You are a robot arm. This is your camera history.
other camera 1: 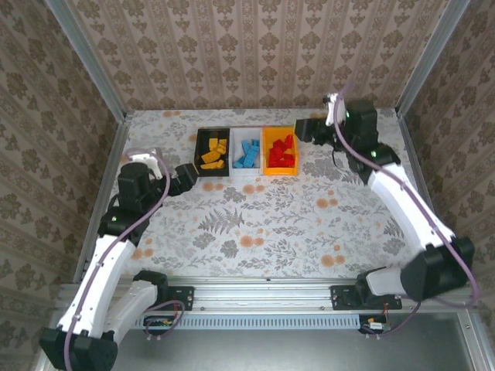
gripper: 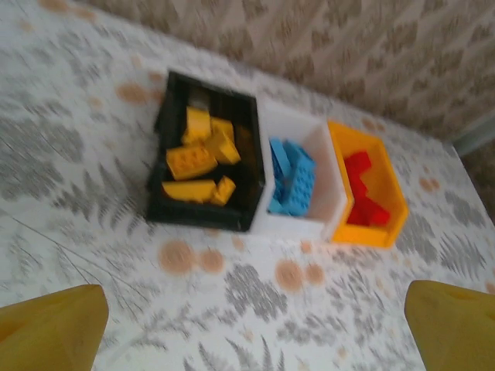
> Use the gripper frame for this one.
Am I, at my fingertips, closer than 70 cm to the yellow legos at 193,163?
yes
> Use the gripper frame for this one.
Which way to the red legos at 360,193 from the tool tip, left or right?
I'd say right.
